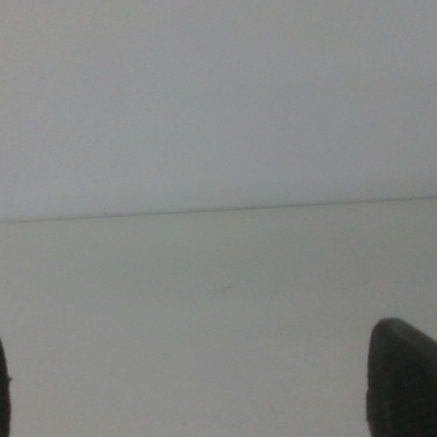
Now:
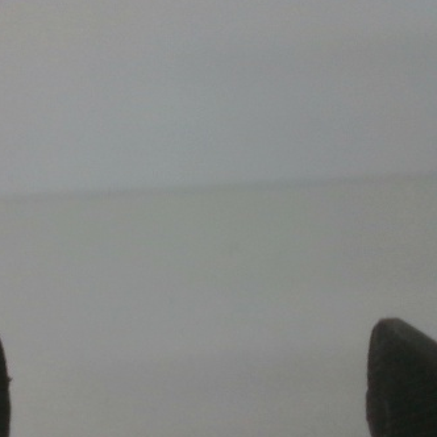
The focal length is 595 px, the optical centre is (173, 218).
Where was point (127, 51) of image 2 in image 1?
[126, 91]
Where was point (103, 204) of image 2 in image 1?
[103, 229]
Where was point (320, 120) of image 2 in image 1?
[322, 153]
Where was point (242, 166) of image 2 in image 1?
[242, 193]
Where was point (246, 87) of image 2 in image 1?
[248, 123]
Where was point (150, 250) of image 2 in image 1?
[150, 292]
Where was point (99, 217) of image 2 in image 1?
[99, 247]
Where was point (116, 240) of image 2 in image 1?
[116, 278]
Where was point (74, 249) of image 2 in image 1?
[75, 289]
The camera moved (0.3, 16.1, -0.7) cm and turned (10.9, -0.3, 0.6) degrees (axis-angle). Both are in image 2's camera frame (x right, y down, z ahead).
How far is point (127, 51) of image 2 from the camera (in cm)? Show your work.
Match in image 1: (126, 91)
Lens distortion: small
With the camera's turn undone = (126, 91) rotated by (-10.9, 0.3, -0.6) degrees = (129, 207)
Disparity in y = 207 - 51 = 156 px
Pixels from centre = 207 - 218 = -11 px
Depth = (focal length * move down - pixels from centre * move ahead) / disparity = (595 * 16.1 - (-11) * (-0.7)) / 156 = (9579.5 - 7.7) / 156 = 9571.8 / 156 = 61.4 cm
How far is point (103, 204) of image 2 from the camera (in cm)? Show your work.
Match in image 1: (103, 229)
Lens distortion: small
With the camera's turn undone = (103, 229) rotated by (-10.9, 0.3, -0.6) degrees = (105, 345)
Disparity in y = 345 - 204 = 141 px
Pixels from centre = 345 - 218 = 127 px
Depth = (focal length * move down - pixels from centre * move ahead) / disparity = (595 * 16.1 - 127 * (-0.7)) / 141 = (9579.5 - (-88.9)) / 141 = 9668.4 / 141 = 68.6 cm
